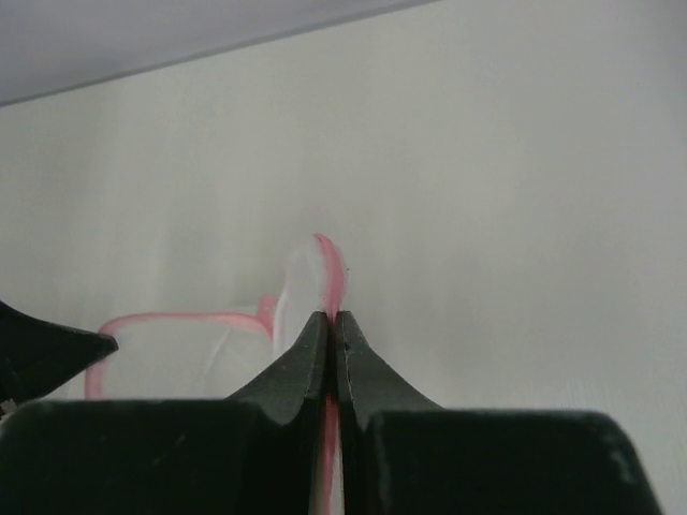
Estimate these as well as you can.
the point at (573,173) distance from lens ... 43.3 cm
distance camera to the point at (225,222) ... 53.3 cm
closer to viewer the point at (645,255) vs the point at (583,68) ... The point at (645,255)
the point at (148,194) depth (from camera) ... 58.5 cm
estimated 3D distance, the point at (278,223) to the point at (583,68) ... 39.4 cm
